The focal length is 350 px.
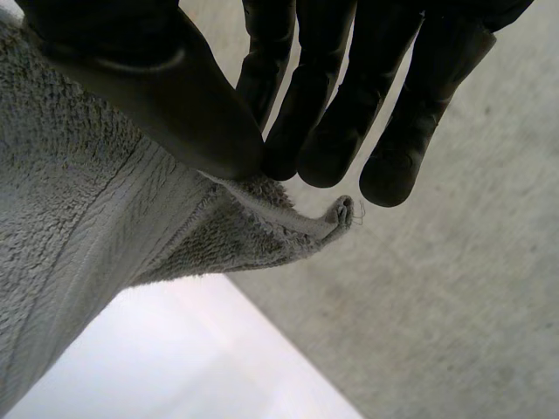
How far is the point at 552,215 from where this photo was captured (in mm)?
559

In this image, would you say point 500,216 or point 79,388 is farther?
point 500,216

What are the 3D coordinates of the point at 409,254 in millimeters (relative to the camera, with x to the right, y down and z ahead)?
(253, 91, 654)

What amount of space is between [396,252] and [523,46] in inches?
15.81

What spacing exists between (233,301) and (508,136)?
0.609m

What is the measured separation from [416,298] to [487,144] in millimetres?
308

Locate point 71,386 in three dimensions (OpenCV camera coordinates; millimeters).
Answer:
(-262, 230, 435)

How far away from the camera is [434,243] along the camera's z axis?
0.635 meters

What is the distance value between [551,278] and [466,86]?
1.154 ft

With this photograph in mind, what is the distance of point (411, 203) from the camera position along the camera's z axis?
64.3cm

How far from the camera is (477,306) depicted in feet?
2.024

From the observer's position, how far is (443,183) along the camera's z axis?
2.030 feet

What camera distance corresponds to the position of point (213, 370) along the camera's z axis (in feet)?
1.906

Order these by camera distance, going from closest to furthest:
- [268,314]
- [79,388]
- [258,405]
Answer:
[79,388]
[258,405]
[268,314]

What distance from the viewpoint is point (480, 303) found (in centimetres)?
61.4

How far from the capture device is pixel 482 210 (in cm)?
59.8

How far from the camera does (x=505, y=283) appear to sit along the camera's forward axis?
59.6cm

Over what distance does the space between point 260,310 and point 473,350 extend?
16.90 inches

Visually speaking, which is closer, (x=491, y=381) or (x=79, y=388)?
(x=79, y=388)

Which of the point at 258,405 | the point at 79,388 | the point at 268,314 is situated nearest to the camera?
the point at 79,388

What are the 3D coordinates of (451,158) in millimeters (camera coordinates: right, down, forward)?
(311, -86, 609)

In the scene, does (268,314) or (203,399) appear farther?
(268,314)
